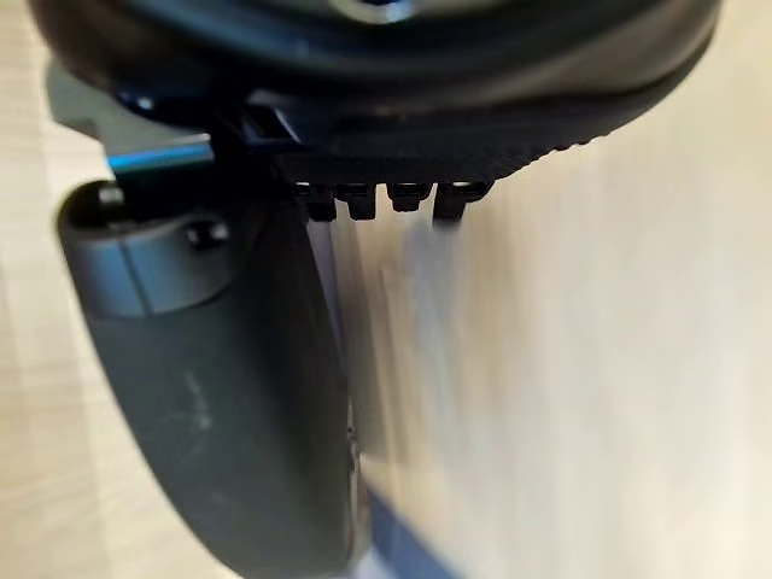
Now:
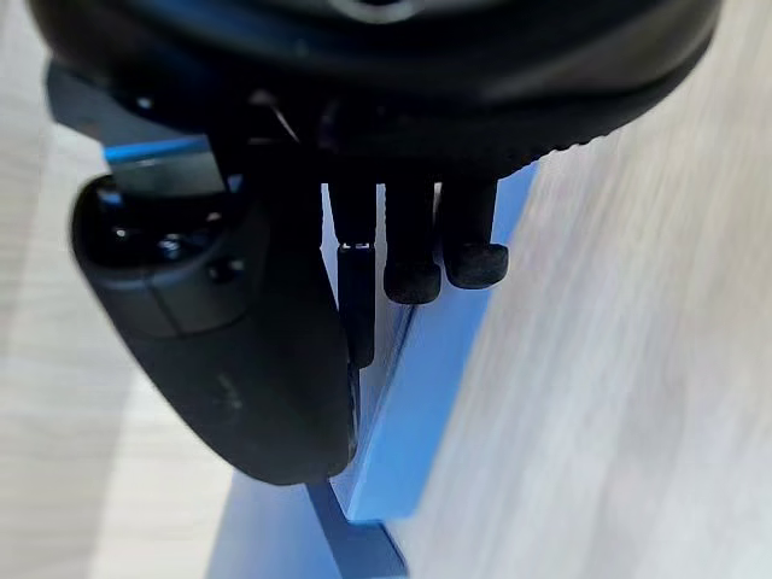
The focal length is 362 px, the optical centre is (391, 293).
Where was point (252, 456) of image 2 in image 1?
on the gripper
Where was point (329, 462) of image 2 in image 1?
on the gripper
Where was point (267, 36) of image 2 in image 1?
on the gripper
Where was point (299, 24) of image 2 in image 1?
on the gripper
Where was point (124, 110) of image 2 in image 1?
on the gripper
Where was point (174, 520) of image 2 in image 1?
out of view
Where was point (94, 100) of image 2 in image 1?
on the gripper
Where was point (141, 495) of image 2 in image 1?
out of view
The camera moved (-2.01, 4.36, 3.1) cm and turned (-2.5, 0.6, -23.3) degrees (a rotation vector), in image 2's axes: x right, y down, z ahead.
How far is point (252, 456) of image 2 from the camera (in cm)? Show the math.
Match in image 1: it moves with the camera, so can't triangulate
Estimated depth ≈ 6.9 cm
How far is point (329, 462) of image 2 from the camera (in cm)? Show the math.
Match in image 1: it moves with the camera, so can't triangulate
Estimated depth ≈ 7.9 cm
